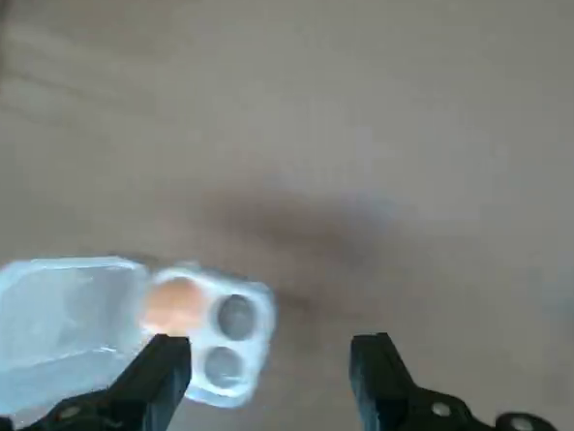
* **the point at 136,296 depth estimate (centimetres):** 30.6
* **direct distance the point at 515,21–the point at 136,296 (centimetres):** 37.0
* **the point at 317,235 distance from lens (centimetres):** 31.8
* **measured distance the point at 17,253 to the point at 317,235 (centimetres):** 27.4
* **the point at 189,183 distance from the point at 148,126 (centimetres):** 5.9
